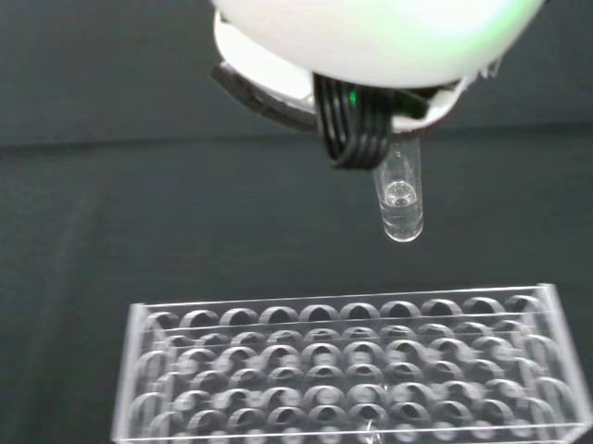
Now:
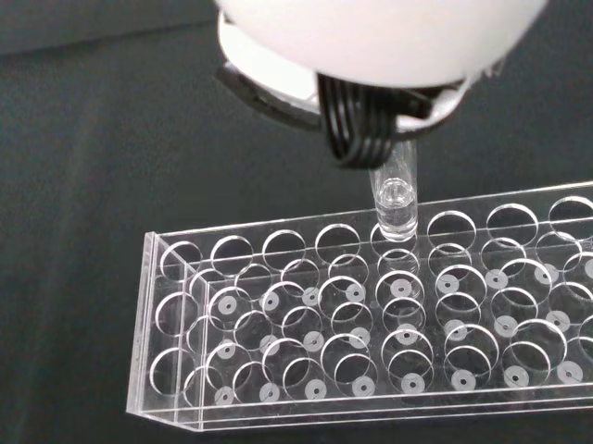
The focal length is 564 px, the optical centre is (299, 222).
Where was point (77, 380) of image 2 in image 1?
[58, 424]
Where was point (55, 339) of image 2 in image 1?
[40, 389]
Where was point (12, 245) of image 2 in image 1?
[5, 308]
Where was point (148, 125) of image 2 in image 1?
[131, 214]
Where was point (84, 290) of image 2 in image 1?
[68, 349]
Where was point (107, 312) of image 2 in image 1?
[86, 368]
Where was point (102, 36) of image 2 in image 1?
[95, 138]
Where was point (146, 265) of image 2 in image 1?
[136, 329]
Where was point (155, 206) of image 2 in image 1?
[133, 282]
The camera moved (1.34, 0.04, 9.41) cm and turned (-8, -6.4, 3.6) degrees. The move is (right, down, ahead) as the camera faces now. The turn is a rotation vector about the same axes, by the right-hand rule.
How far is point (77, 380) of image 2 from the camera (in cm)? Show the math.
Match in image 1: (58, 424)
Lens distortion: small
Corrected for the turn = (58, 424) rotated by (8, 6.4, -3.6) degrees = (147, 345)
Disparity in x = 147 - 77 = 70 px
Pixels from centre = 147 - 299 = -152 px
Depth = (focal length × move right - pixels from centre × move ahead) / disparity = (564 × 1.34 - (-152) × 9.41) / 70 = (755.76 - (-1430.32)) / 70 = 2186.08 / 70 = 31.2 cm
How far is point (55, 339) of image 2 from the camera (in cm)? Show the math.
Match in image 1: (40, 389)
Lens distortion: small
Corrected for the turn = (40, 389) rotated by (8, 6.4, -3.6) degrees = (127, 314)
Disparity in x = 127 - 55 = 72 px
Pixels from centre = 127 - 299 = -172 px
Depth = (focal length × move right - pixels from centre × move ahead) / disparity = (564 × 1.34 - (-172) × 9.41) / 72 = (755.76 - (-1618.52)) / 72 = 2374.28 / 72 = 33.0 cm
